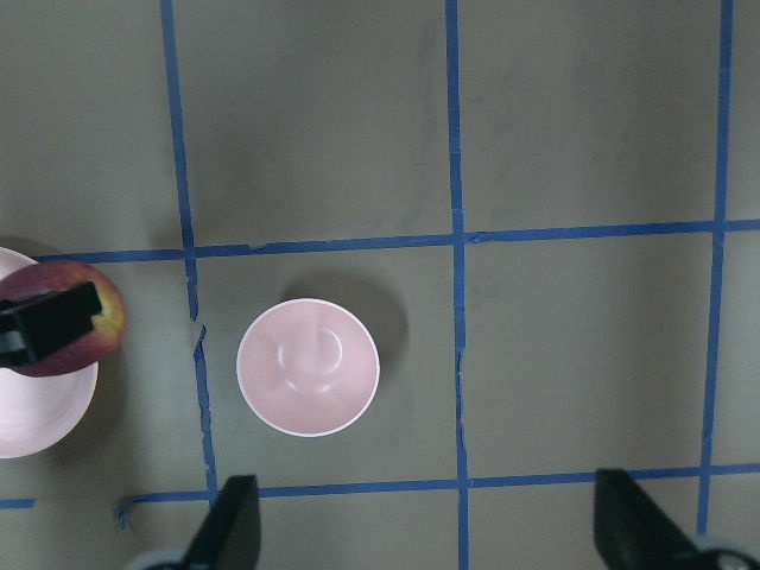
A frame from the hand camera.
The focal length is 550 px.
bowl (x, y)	(306, 369)
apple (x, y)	(105, 324)
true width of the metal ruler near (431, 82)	Not in frame
